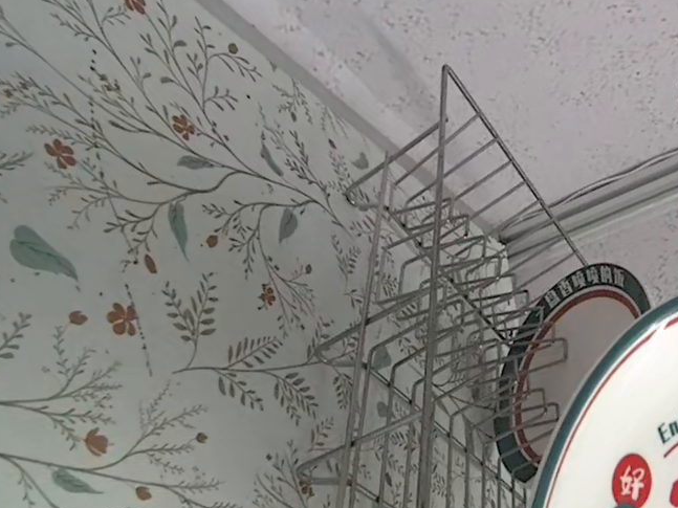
In this image, the depth of the spot at pixel [368, 289] is roughly 542 mm.
The photo places the spot at pixel [230, 420] at a depth of 406 mm.
From the lens, the spot at pixel [132, 236] is about 404 mm away.
